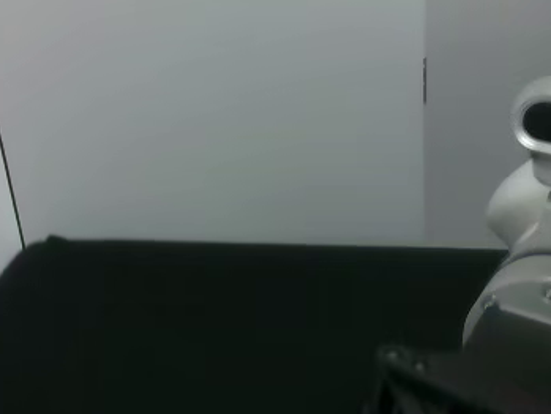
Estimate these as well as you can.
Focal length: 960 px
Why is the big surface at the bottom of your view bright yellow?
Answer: It isn't yellow; the big surface at the bottom is black.
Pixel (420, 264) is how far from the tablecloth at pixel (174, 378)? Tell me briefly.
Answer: Straight-line distance, the tablecloth at pixel (174, 378) to pixel (420, 264): 254 millimetres.
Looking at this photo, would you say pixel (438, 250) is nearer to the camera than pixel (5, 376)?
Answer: Nope.
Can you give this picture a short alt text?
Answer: Part of a robot arm beside a plain wall
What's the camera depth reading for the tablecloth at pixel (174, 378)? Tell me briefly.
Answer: The z-distance from the camera to the tablecloth at pixel (174, 378) is 724 millimetres.
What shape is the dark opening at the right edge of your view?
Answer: Round
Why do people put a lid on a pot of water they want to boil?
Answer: The lid traps heat, so the water boils sooner.
